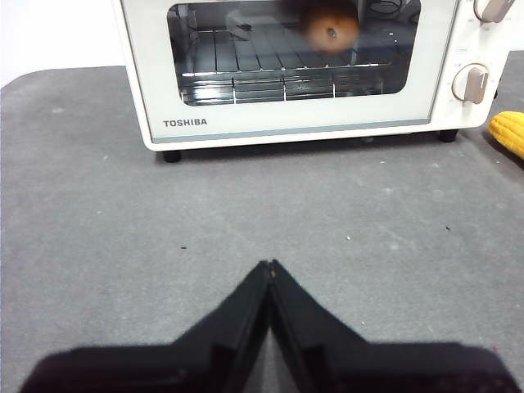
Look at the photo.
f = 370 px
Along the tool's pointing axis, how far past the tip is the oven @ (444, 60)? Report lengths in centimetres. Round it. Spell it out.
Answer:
twenty-seven centimetres
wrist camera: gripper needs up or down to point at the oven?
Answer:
up
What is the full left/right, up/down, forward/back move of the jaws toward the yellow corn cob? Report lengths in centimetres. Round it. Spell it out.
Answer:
twenty-six centimetres right, zero centimetres up, thirty centimetres forward
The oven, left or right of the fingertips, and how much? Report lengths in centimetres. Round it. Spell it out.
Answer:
seventeen centimetres right
